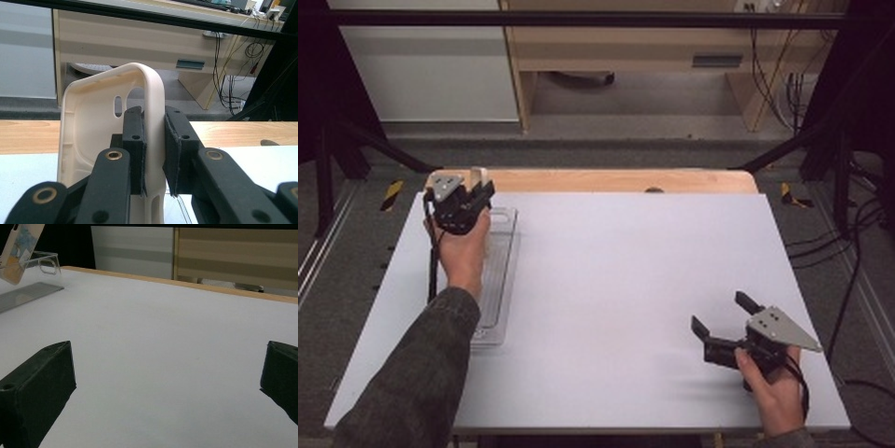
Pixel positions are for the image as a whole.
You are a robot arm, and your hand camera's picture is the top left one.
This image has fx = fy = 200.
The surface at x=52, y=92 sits 4 ft from the camera.
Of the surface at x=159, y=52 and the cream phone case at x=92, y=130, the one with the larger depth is the surface at x=159, y=52.
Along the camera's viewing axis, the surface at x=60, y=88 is 4 ft out.
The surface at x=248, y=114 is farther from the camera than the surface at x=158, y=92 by 5 ft.
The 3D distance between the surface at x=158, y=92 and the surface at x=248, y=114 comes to 5 ft.
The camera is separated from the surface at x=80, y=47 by 4 ft.
